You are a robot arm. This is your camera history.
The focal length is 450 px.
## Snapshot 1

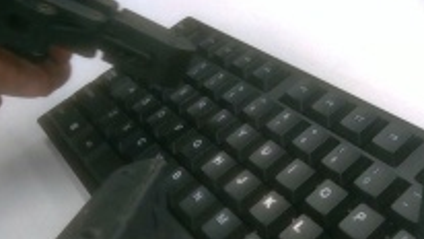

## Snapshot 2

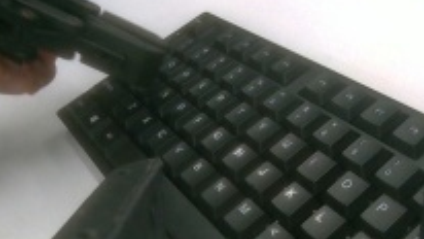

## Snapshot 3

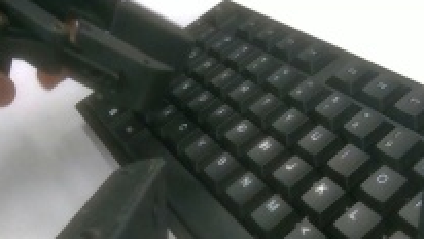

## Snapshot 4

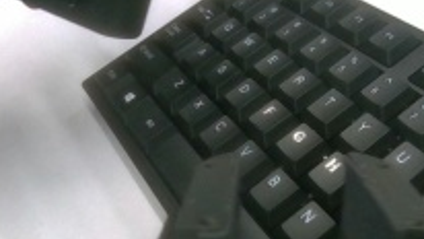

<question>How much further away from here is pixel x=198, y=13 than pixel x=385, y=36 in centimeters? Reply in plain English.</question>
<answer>Seen from the camera, pixel x=198, y=13 lies further off than pixel x=385, y=36 by about 6.1 cm.</answer>
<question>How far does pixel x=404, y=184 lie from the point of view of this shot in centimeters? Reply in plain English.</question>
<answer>The photo places pixel x=404, y=184 at a depth of 8.5 cm.</answer>
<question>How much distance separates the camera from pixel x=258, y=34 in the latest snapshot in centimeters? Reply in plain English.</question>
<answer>The depth of pixel x=258, y=34 in the latest snapshot is 22.0 cm.</answer>
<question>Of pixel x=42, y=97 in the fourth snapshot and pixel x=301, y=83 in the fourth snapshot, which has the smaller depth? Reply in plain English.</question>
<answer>From the camera's viewpoint, the closer of pixel x=42, y=97 in the fourth snapshot and pixel x=301, y=83 in the fourth snapshot is pixel x=301, y=83 in the fourth snapshot.</answer>
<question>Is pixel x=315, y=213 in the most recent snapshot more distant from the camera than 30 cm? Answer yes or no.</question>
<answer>No</answer>
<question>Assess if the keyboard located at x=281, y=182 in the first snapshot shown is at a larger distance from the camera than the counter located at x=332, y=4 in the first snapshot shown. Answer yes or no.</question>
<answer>No</answer>
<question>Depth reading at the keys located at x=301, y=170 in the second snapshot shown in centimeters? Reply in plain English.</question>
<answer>From the lens, the keys located at x=301, y=170 in the second snapshot shown is about 19.3 cm away.</answer>
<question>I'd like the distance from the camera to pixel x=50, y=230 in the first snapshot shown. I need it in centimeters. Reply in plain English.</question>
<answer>From the lens, pixel x=50, y=230 in the first snapshot shown is about 24.4 cm away.</answer>
